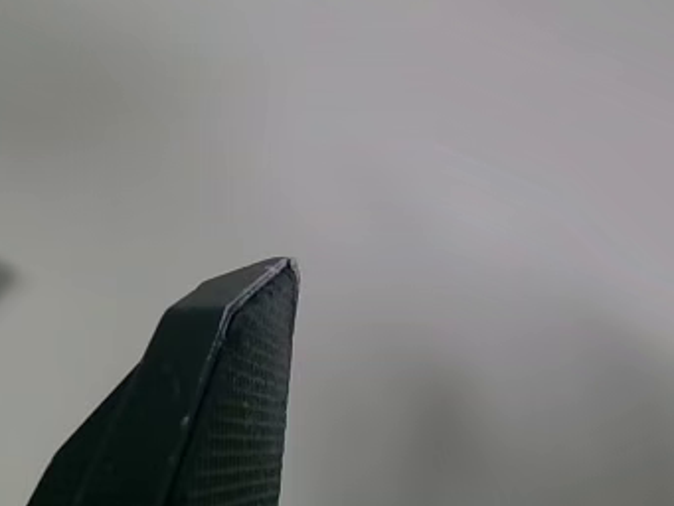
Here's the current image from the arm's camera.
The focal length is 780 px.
Need depth of the point at (58,503) from the camera. No need to be exact. Answer: Roughly 6 centimeters from the viewpoint.
Need depth of the point at (127,423) from the camera. No need to be exact. Answer: Roughly 7 centimeters from the viewpoint.
Need depth of the point at (473,410) from the camera. No need to be exact. Answer: Roughly 13 centimeters from the viewpoint.
Need depth of the point at (18,259) from the camera. No need to be exact. Answer: Roughly 20 centimeters from the viewpoint.
Need depth of the point at (244,283) from the camera. No need to be exact. Answer: Roughly 9 centimeters from the viewpoint.
Need depth of the point at (16,297) from the camera. No need to be exact. Answer: Roughly 20 centimeters from the viewpoint.
Report the point-to-point distance between the point at (473,410) and the point at (58,503). No need to be exact. Answer: Just about 8 centimeters.
How far does the camera sit from the point at (477,408)? No need to be exact. Answer: It's about 13 centimeters away.
